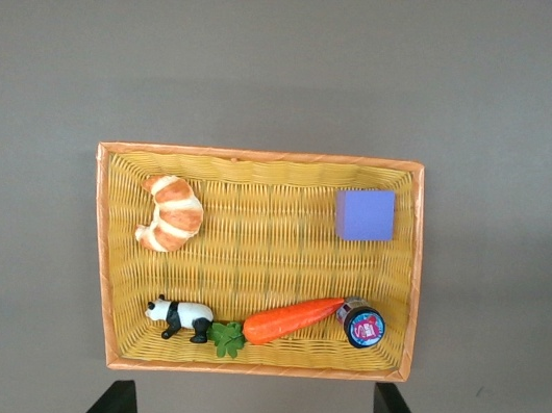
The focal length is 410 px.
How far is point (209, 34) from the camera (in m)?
0.518
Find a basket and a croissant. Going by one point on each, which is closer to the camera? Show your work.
Basket: pixel (267, 250), depth ≈ 55.7 cm
Croissant: pixel (178, 210), depth ≈ 49.7 cm
Comparison: 49.7 < 55.7
Answer: croissant
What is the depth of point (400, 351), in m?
0.527
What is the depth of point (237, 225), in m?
0.550
